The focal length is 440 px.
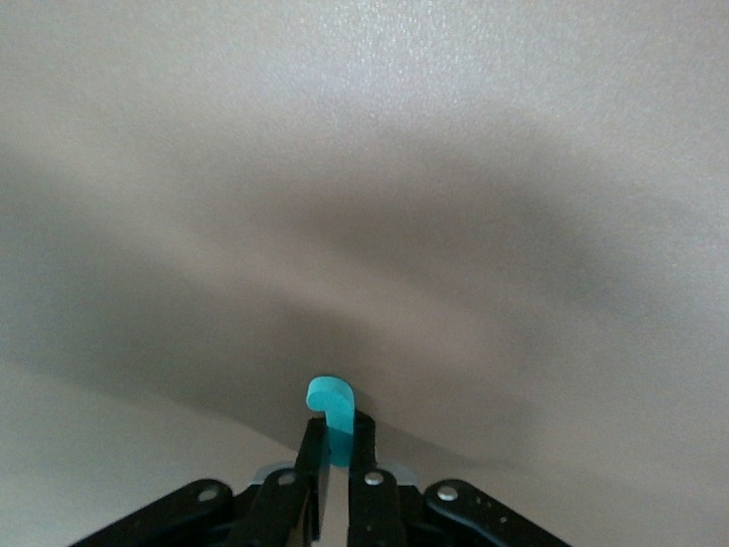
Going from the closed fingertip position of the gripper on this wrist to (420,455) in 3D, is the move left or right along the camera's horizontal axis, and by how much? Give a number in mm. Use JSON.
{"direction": "right", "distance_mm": 30}

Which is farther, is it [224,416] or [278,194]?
[224,416]

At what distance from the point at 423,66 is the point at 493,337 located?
0.273 feet

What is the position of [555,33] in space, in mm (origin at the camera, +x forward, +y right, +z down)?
(111, 48, -62)

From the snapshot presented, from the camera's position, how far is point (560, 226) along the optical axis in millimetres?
127

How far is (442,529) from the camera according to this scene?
0.343 feet

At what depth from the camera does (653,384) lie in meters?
0.141

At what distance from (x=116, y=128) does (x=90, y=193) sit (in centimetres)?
2.4

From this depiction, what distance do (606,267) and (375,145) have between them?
7.7 centimetres

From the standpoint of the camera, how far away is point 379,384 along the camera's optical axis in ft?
0.498

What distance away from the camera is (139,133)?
0.432 ft

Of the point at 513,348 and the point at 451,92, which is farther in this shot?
the point at 513,348

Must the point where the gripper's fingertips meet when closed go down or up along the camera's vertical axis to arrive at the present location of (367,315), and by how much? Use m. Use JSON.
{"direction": "up", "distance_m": 0.050}

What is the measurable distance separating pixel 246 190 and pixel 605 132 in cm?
10.3

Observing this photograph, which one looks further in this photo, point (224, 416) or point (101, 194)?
point (224, 416)

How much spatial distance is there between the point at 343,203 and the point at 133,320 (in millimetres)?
86

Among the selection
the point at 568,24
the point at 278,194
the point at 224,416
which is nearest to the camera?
the point at 568,24

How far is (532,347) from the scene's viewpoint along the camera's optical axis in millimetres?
141

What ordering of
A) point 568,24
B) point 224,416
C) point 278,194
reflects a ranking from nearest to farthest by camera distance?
point 568,24 < point 278,194 < point 224,416

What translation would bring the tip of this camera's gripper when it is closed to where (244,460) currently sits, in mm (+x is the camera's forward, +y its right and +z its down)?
(6, -38, 8)

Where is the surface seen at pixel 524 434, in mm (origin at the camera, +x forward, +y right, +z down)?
(152, 54, 54)

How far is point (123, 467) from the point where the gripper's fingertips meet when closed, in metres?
0.092

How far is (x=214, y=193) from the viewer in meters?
0.135

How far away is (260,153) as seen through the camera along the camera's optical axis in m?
0.130

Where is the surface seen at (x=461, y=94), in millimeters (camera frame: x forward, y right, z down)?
(119, 25, -50)

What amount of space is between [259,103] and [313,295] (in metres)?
0.060

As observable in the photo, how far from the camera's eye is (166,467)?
0.176m
